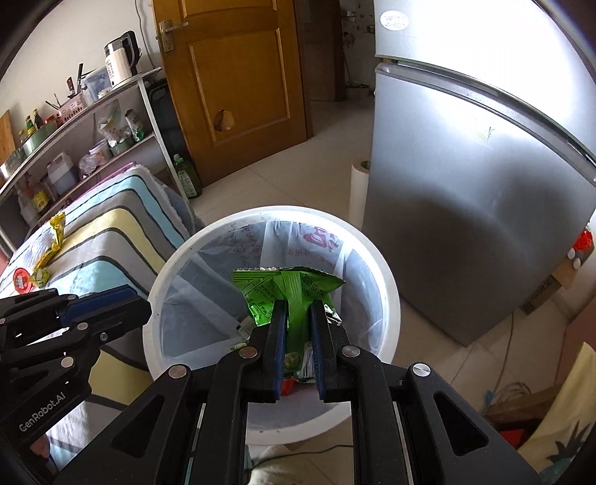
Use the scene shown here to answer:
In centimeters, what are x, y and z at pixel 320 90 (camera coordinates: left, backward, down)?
(-27.7, -220.7, -188.6)

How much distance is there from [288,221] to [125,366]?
0.241 meters

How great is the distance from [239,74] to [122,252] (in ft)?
3.731

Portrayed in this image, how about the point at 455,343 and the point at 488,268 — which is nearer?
the point at 488,268

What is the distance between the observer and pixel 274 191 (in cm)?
108.4

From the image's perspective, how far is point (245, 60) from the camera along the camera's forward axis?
0.856 m

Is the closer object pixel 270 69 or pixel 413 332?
pixel 413 332

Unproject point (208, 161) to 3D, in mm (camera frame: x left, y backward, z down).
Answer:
(479, -1111, -484)

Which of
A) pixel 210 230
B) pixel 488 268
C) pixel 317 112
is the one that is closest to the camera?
pixel 210 230

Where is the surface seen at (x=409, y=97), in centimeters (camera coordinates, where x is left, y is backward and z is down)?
(-20.0, -30.4, -27.3)

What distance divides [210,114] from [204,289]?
1060 mm

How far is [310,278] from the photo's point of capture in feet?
0.406

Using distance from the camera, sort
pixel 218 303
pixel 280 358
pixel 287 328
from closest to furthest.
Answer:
pixel 280 358 < pixel 287 328 < pixel 218 303

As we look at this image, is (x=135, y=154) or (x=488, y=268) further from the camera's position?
(x=135, y=154)

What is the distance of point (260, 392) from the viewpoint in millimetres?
63

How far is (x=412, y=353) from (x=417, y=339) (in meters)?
0.046

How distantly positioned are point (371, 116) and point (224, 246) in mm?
2162

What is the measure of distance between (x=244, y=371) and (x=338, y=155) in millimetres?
1405

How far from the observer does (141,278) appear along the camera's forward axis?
0.249m

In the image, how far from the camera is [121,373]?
14.4 centimetres

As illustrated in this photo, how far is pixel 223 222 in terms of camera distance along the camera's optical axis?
26.0cm

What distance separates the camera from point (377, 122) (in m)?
0.402

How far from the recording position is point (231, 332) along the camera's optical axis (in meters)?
0.332
